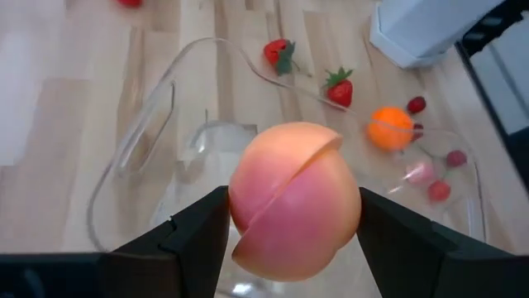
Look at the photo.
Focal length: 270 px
After a pan to centre the fruit @ (390, 133) that goes twice as far as needed, on which side of centre does the fruit @ (390, 133) end up, left or right?
=> left
Which side of the fruit @ (390, 133) do I nudge, left or right, so it ends up farther from the middle of the image?
=> left
Viewed upside down, would the strawberry @ (339, 85) look lower in the photo than the fruit @ (390, 133)?
=> yes
